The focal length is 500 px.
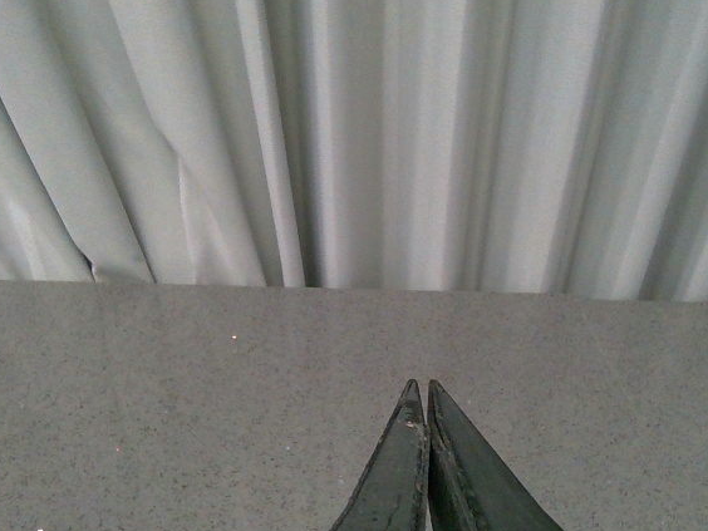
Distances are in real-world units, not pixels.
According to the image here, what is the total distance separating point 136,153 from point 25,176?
13.6 centimetres

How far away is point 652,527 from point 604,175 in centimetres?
40.9

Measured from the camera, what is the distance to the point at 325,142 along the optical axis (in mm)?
580

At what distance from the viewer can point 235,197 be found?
62.1cm

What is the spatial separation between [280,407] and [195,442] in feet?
0.272

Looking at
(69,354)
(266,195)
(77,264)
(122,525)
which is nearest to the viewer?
(122,525)

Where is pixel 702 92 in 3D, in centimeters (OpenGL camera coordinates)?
(37.1, 18.5, -52.3)

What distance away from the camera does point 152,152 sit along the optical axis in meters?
0.619

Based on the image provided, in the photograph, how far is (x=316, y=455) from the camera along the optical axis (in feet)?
1.415

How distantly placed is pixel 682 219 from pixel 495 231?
23.8 centimetres

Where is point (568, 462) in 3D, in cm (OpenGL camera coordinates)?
(18.3, -16.9, -41.6)

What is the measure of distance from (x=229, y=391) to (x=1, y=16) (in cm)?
42.7

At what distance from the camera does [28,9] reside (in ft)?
1.668

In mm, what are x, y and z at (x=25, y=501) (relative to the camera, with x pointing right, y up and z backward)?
(-263, -189, -398)

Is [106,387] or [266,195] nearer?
[106,387]

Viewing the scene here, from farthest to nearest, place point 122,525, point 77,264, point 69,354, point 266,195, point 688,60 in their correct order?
point 77,264 > point 266,195 > point 69,354 > point 688,60 > point 122,525

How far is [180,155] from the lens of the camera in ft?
1.900

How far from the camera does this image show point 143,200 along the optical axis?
65.5cm

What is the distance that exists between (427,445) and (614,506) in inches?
15.34

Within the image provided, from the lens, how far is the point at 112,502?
1.297 ft

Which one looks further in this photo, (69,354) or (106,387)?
(69,354)

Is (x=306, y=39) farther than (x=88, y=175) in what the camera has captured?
No

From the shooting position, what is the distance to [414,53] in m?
0.548
